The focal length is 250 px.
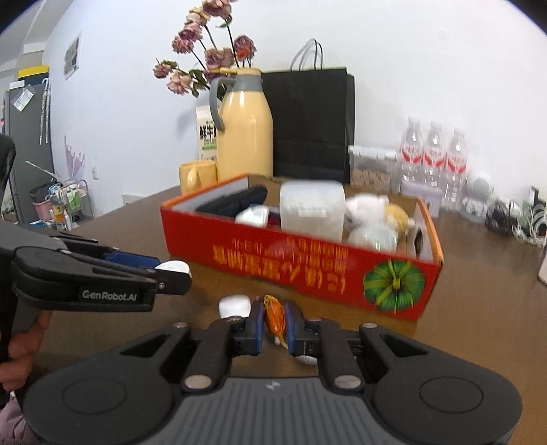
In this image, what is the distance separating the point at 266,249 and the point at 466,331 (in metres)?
0.230

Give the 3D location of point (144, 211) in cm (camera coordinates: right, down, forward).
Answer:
(-28.8, -8.0, 50.9)

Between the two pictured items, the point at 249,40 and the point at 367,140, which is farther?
the point at 367,140

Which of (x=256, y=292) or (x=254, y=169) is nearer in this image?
(x=256, y=292)

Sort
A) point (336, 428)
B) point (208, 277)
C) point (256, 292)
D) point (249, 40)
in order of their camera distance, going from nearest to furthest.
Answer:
point (336, 428) → point (256, 292) → point (208, 277) → point (249, 40)

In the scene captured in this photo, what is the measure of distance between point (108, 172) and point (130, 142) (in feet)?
1.102

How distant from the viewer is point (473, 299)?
239 mm

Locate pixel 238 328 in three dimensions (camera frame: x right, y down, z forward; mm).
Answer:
(-14, 32, 97)

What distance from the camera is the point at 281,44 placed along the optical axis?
0.597 metres

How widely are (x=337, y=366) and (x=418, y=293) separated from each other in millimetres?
180

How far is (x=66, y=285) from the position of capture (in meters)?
0.083

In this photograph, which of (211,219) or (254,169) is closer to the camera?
(211,219)

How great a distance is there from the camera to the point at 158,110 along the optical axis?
0.915 m

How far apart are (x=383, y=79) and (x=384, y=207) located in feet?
1.593

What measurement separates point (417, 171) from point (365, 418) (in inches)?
25.57

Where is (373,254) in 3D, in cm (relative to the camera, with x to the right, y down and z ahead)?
(8.5, 0.6, 20.7)

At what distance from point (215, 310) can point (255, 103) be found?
0.472 m

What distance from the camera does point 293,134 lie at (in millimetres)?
612

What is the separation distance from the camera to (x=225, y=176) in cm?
57.6

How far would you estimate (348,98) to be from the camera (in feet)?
1.686

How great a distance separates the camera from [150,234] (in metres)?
0.398

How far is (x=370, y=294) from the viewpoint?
22.6cm

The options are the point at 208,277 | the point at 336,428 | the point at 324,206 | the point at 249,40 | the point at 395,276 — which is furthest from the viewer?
the point at 249,40
